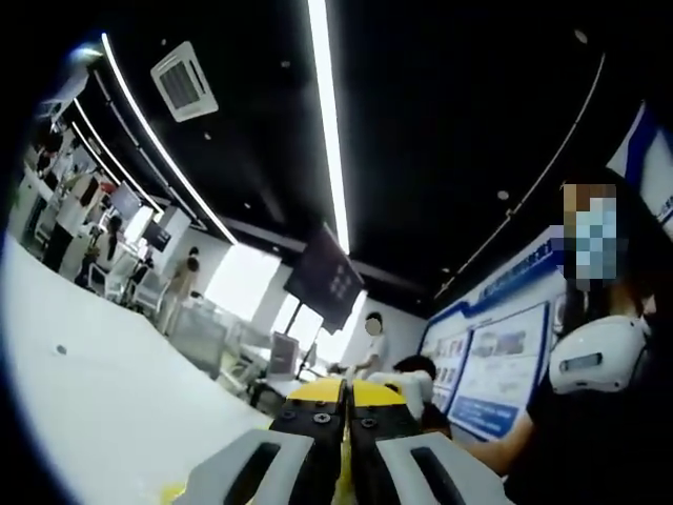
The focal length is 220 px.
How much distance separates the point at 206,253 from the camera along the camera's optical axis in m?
5.393

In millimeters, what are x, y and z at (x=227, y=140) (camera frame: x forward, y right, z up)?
(2159, -1540, 1723)

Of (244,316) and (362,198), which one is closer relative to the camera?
(362,198)

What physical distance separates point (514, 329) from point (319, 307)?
162.4cm

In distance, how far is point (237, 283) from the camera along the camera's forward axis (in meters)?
5.115

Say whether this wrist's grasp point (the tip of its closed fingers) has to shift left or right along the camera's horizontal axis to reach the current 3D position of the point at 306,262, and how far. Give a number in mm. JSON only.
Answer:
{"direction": "left", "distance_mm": 173}

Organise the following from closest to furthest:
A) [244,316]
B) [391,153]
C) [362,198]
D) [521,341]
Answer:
[521,341] < [391,153] < [362,198] < [244,316]

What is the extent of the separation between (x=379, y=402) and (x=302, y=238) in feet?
13.647

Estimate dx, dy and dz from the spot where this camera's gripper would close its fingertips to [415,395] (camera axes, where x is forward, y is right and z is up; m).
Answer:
(0.084, 0.076, -0.079)

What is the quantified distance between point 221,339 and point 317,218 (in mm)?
2337

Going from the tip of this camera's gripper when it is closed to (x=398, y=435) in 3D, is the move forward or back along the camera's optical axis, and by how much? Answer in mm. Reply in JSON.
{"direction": "back", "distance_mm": 66}

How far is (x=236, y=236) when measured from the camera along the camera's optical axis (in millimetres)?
5253

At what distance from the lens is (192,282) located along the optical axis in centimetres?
295.9

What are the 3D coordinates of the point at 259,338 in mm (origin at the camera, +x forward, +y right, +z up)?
(3624, -1572, -1117)

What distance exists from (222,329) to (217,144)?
2.463 meters

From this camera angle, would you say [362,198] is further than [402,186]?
Yes

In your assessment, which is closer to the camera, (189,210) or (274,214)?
(274,214)

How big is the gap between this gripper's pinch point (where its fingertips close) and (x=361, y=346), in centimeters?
460.2

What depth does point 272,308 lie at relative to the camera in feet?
16.111

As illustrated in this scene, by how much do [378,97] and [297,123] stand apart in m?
0.884

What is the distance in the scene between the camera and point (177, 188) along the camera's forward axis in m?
4.010

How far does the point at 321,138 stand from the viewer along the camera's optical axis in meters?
1.946

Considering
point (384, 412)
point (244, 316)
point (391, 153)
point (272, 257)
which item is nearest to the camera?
point (384, 412)

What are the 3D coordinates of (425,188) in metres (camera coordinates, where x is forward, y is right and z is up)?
(2.132, 0.816, 0.911)

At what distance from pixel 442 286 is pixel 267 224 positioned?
345.7cm

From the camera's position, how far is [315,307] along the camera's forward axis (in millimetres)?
1057

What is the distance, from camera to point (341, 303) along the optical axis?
1247 millimetres
